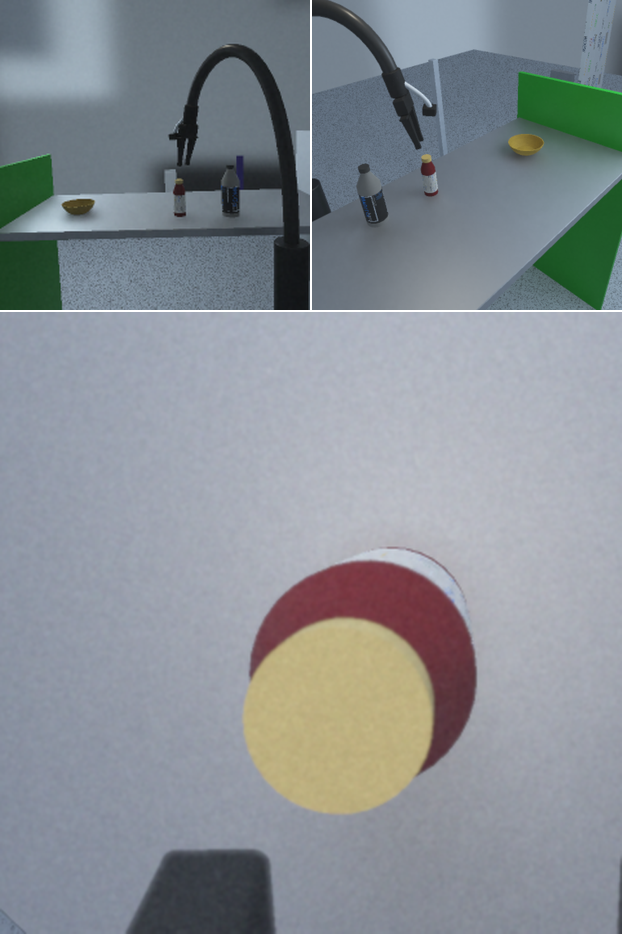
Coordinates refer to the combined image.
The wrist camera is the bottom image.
Is the distance from the camera to point (315, 641) smaller than the distance from the camera to point (296, 359)? Answer yes or no.
yes

Say the depth of the bottle at (359, 680).
6.0 inches

Give me the range from the camera to point (479, 844).
11.5 inches

